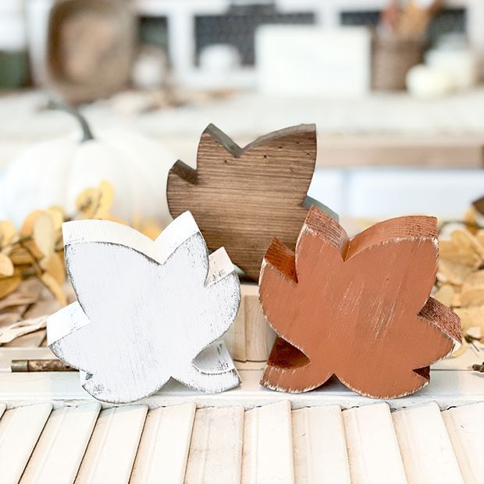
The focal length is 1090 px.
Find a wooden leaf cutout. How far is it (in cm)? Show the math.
Location: (356, 307)
Opposite edges: (267, 318), (450, 310)
Apparent size = sqrt((450 - 267)**2 + (318 - 310)**2) = 183 px
Physical size ~ 12.0 cm
Distance = focal length * physical size / apparent size = 1090 * 12.0 / 183 = 71.5 cm
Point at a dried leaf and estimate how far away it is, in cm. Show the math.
Location: (44, 234)
Opposite edges: (41, 213), (47, 258)
Apparent size = sqrt((47 - 41)**2 + (258 - 213)**2) = 45 px
Physical size ~ 3.7 cm
Distance = focal length * physical size / apparent size = 1090 * 3.7 / 45 = 89.6 cm
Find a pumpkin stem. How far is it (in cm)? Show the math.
Location: (76, 115)
Opposite edges: (51, 99), (94, 137)
Apparent size = sqrt((94 - 51)**2 + (137 - 99)**2) = 57 px
Physical size ~ 5.3 cm
Distance = focal length * physical size / apparent size = 1090 * 5.3 / 57 = 101.4 cm
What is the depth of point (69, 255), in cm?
69.9
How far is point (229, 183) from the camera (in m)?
0.806
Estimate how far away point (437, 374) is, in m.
0.760
